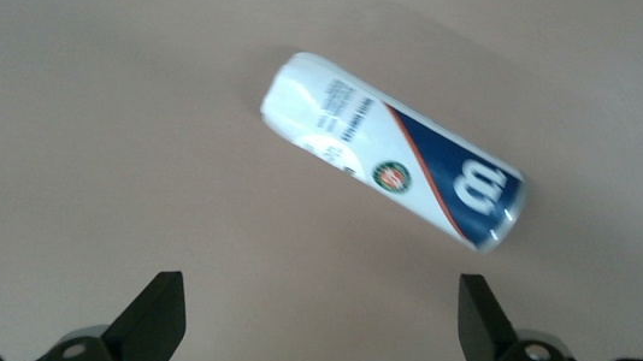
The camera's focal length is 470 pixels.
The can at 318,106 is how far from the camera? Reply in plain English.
Maybe 13.9 inches.
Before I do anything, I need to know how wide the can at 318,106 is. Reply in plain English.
Maybe 2.7 inches.
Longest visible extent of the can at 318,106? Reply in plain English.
close to 8.4 inches
